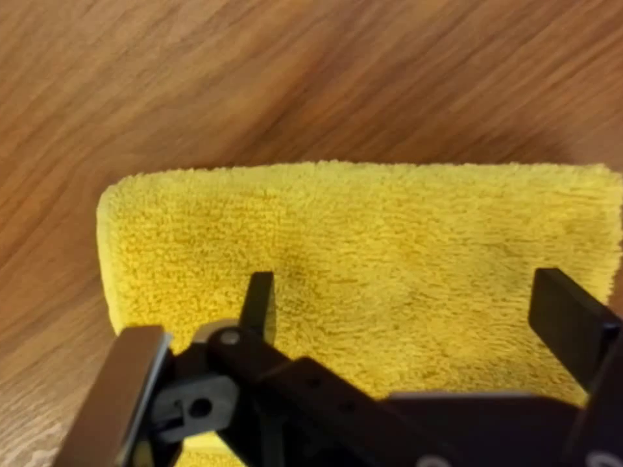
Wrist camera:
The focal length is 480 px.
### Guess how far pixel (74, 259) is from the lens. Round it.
0.19 metres

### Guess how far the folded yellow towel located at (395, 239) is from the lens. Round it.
0.16 metres

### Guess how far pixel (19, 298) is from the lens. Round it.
0.20 metres

